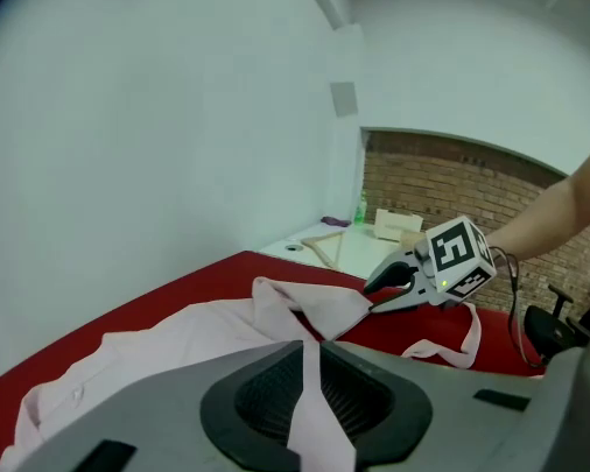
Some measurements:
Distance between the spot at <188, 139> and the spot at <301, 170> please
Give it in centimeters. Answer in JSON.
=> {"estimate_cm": 54.0}
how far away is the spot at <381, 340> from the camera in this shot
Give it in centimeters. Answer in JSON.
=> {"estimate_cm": 22.1}
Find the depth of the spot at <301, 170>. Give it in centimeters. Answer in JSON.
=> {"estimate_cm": 82.2}
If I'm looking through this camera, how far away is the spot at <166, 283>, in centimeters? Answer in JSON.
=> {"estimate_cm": 36.3}
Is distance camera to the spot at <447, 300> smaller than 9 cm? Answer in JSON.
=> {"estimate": false}
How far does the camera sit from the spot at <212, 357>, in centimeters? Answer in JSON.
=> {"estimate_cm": 17.9}
